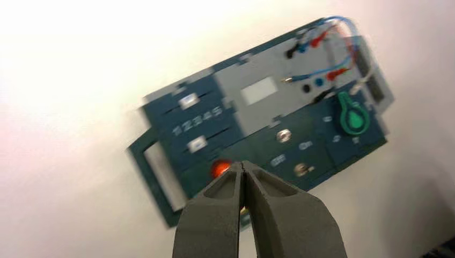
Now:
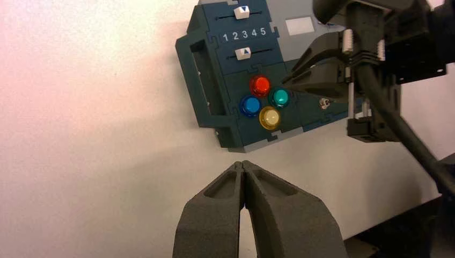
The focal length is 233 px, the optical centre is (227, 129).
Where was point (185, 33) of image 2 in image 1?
hidden
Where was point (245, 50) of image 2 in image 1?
[197, 143]
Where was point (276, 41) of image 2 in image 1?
[234, 117]
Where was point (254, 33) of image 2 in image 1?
[207, 116]
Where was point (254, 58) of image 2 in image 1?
[211, 144]
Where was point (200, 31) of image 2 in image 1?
[149, 133]
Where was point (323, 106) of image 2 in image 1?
[301, 174]
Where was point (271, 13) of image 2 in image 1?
[223, 88]
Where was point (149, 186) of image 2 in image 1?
out of view
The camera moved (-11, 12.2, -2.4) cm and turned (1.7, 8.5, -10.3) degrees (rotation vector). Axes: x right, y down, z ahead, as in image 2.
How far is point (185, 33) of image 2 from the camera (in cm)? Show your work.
Same point in image 1: hidden, so can't triangulate
Depth: about 39.3 cm
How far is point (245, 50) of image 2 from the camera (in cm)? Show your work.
Same point in image 1: (197, 143)
Lens distortion: small
With the camera's turn undone = (197, 143) rotated by (-1.7, -8.5, 10.3) degrees = (158, 142)
Parallax in y = 142 - 50 = 92 px
Pixels from centre = 142 - 129 = 13 px
Depth = (focal length * move down - pixels from centre * move ahead) / parallax = (233 * 12.2 - 13 * (-2.4)) / 92 = (2842.6 - (-31.2)) / 92 = 2873.8 / 92 = 31.2 cm
